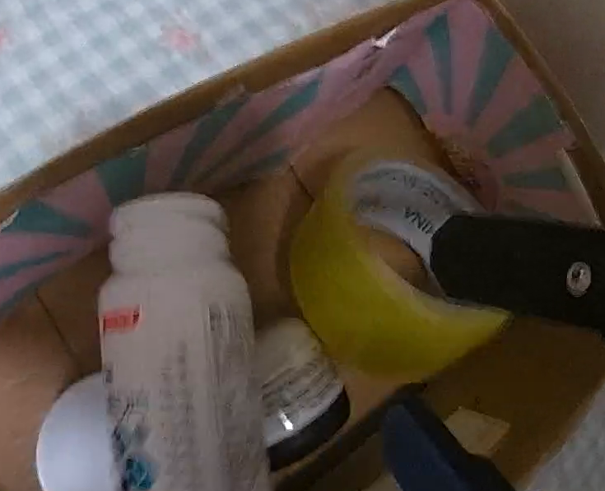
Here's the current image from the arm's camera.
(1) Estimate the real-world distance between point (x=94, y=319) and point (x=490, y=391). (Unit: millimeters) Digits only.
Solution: 178
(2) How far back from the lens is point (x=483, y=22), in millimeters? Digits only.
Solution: 194
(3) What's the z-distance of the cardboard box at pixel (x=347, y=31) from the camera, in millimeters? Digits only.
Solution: 159
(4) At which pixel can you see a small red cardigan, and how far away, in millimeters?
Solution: small red cardigan not found
